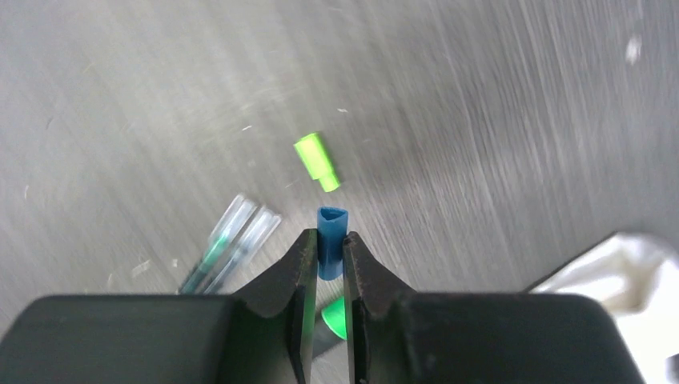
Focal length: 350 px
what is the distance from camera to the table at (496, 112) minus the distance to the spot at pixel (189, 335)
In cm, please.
Roughly 17.1 centimetres
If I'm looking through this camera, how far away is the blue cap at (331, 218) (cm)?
Roughly 14.7 centimetres
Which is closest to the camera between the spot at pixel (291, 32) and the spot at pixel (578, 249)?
The spot at pixel (291, 32)
